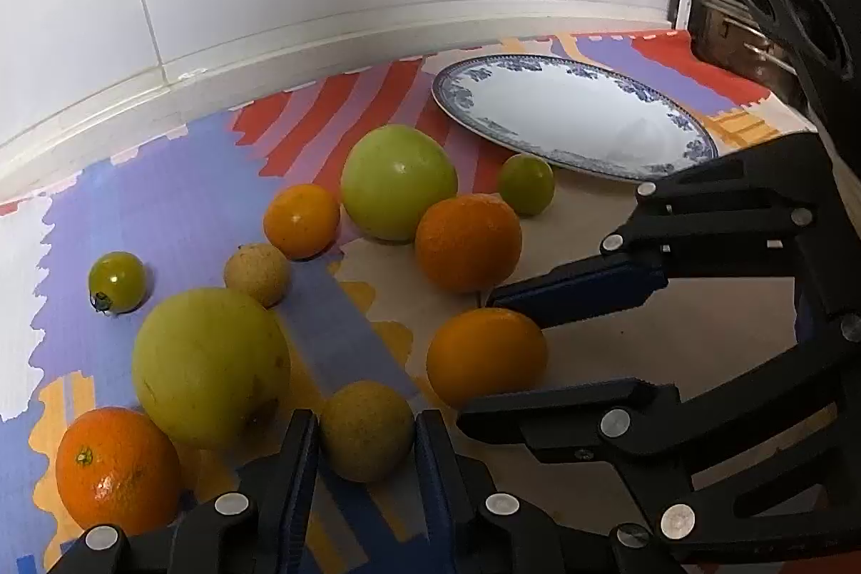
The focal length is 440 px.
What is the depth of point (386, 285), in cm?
17.7
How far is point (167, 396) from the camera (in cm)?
10.7
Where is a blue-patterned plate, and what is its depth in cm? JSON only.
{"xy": [575, 114], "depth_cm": 27.3}
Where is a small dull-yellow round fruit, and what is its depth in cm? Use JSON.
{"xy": [364, 420], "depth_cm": 11.2}
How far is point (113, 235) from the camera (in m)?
0.223
